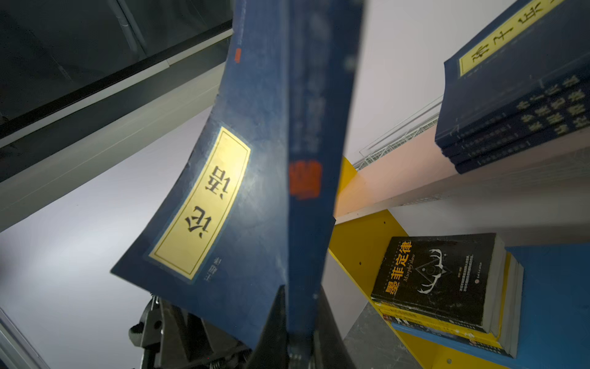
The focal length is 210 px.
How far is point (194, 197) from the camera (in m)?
0.14
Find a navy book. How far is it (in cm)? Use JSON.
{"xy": [517, 63], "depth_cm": 15.2}
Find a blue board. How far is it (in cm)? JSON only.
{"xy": [539, 349], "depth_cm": 26.3}
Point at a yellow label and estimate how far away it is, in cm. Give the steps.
Position in the image: (183, 246)
Edges: (189, 193), (227, 215)
Apparent size = √((227 - 189)² + (215 - 193)²) = 44 px
Physical size ≈ 3.0 cm
Distance from the camera = focal length × physical size / apparent size = 210 × 3.0 / 44 = 14.3 cm
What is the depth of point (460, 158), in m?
0.18
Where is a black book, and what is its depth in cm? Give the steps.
Position in the image: (439, 277)
Edges: (432, 316), (453, 235)
Apparent size = √((453 - 432)² + (316 - 235)²) = 84 px
Physical size ≈ 14.5 cm
Distance from the camera = focal length × physical size / apparent size = 210 × 14.5 / 84 = 36.2 cm
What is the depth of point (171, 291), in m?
0.13
